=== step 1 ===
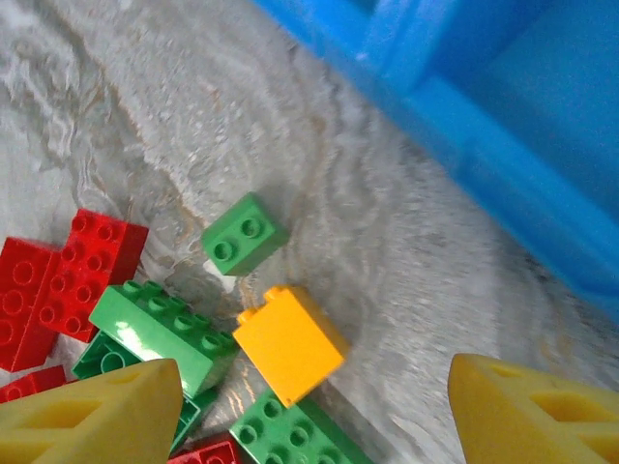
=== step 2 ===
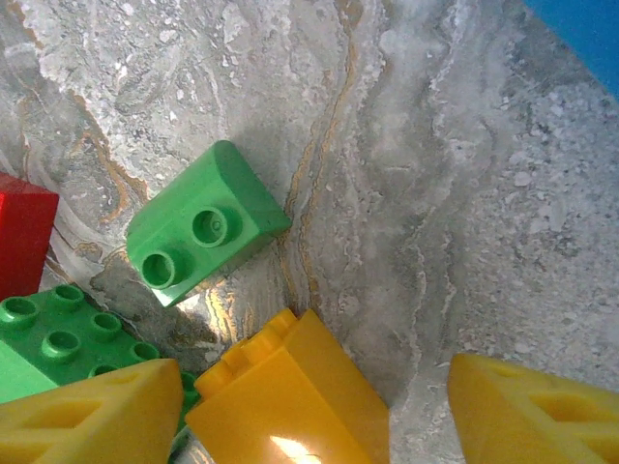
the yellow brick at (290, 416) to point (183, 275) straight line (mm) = 40
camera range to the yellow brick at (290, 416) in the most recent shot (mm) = 83
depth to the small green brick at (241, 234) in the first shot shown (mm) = 165
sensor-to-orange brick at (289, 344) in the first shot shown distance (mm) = 157
